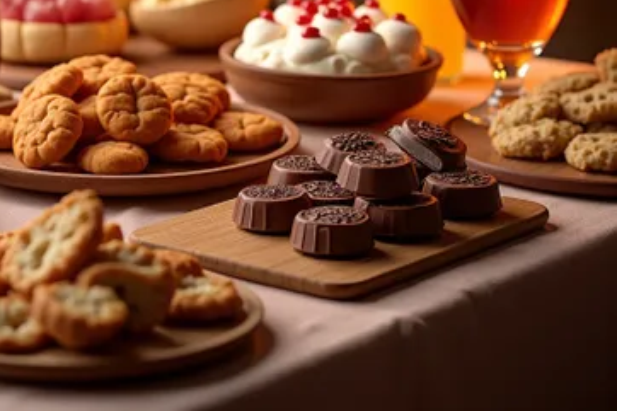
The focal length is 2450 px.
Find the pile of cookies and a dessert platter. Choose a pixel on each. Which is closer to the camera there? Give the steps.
Pile of cookies: at (67, 283), depth ≈ 136.7 cm
Dessert platter: at (355, 215), depth ≈ 152.9 cm
Depths: 136.7 < 152.9
Answer: pile of cookies
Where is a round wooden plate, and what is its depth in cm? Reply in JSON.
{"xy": [57, 360], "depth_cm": 134.6}
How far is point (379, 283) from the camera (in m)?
1.502
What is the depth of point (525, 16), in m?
1.906
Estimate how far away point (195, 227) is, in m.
1.588
